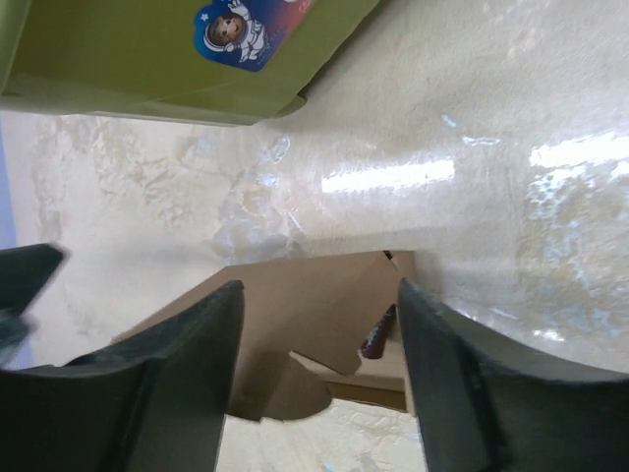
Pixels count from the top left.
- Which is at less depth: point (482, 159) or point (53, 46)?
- point (53, 46)
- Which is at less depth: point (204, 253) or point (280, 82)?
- point (280, 82)
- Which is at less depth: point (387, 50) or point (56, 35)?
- point (56, 35)
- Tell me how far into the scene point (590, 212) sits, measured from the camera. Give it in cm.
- 16 cm
